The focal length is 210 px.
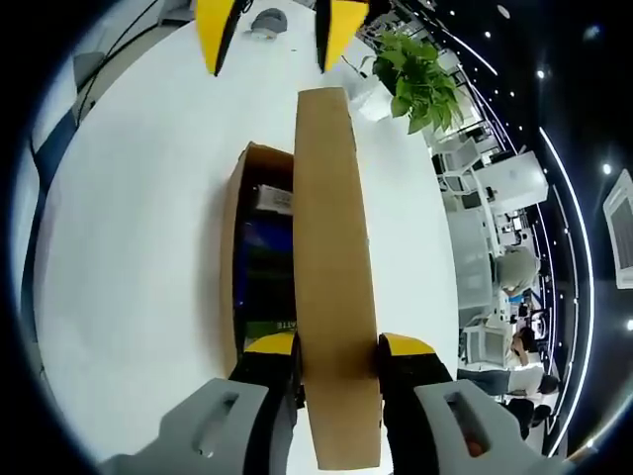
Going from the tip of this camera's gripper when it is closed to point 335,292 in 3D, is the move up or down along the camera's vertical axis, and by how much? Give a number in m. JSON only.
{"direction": "up", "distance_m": 0.029}

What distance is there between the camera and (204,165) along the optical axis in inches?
9.70

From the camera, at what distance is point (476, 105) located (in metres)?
3.928

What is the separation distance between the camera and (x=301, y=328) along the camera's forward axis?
9.9 centimetres

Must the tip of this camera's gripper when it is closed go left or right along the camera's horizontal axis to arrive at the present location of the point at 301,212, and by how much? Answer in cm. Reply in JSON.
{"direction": "left", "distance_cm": 2.7}

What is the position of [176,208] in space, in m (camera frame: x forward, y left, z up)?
(0.211, 0.194, 0.041)

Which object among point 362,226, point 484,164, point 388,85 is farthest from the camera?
point 484,164

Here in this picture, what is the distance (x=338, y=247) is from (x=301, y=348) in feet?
0.185

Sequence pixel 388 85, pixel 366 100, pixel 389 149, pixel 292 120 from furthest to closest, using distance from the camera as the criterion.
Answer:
pixel 389 149 > pixel 366 100 > pixel 388 85 > pixel 292 120

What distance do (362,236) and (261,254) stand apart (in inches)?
5.68

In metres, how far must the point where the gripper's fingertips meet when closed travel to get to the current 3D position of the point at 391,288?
0.343

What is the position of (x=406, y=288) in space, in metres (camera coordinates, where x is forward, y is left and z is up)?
(0.482, -0.188, -0.118)

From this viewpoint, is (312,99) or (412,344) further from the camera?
(312,99)

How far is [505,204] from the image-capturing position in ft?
11.109

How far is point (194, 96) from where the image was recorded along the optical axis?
24.3 centimetres

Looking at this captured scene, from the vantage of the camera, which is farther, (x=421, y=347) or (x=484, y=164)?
(x=484, y=164)

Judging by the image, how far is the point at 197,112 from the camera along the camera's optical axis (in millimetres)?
246

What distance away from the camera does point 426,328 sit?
0.514 metres

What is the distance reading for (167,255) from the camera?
193mm

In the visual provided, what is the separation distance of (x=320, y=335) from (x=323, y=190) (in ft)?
0.256

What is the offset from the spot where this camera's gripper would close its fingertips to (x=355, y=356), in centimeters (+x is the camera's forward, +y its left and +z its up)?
(-3.3, -0.2, -0.4)

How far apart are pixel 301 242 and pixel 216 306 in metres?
0.187

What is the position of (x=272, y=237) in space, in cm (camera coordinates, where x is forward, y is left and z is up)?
(23.3, 6.5, 0.3)

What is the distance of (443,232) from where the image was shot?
2.483 ft

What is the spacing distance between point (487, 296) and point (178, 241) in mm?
996

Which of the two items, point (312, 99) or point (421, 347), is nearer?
point (421, 347)

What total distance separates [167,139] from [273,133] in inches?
7.59
